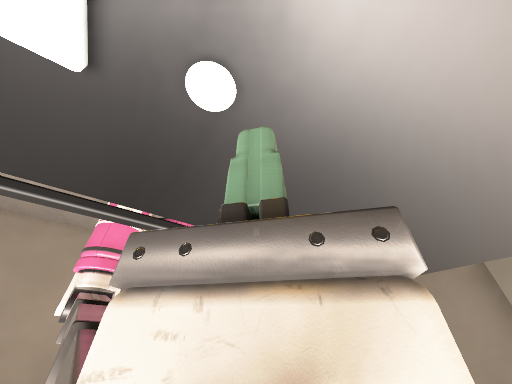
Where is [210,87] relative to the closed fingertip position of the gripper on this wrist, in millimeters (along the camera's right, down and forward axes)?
(-57, -99, 114)

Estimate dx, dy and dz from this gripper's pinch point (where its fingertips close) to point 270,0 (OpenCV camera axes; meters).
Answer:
(0.010, -0.156, 0.064)

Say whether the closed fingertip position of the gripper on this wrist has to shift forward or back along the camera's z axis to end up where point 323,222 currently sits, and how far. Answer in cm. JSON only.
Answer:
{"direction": "back", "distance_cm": 6.5}

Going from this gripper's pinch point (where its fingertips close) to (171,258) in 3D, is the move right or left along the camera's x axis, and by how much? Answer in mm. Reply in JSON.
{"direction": "left", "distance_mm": 32}

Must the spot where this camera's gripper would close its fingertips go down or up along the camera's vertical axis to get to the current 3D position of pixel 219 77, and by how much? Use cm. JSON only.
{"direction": "up", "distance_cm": 10.6}

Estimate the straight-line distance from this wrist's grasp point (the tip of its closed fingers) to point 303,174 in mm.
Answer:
274

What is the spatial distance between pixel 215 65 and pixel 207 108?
2.13 inches

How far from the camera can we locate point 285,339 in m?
0.048

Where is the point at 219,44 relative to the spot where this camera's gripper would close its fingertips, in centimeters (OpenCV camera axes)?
(-4.3, -13.5, 9.3)

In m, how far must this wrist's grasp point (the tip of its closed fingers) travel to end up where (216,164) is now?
0.254

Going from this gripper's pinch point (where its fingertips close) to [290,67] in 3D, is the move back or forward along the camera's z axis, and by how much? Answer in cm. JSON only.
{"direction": "forward", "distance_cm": 11.1}

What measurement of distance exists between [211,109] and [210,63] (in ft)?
0.180

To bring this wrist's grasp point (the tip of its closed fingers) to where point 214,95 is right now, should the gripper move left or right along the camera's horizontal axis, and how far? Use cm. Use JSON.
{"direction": "left", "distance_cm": 5.4}

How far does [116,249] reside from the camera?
3.065ft

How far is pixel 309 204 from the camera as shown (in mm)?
470

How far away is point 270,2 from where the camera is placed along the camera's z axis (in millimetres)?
195

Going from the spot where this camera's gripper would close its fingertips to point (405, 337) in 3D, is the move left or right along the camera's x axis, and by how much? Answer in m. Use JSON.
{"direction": "right", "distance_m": 0.029}

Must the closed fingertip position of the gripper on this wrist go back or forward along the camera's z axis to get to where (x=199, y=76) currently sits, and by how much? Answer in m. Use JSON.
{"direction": "forward", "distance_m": 0.104}

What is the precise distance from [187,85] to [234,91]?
0.055 meters

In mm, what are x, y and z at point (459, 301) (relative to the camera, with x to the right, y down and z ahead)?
(2131, 1147, 2145)
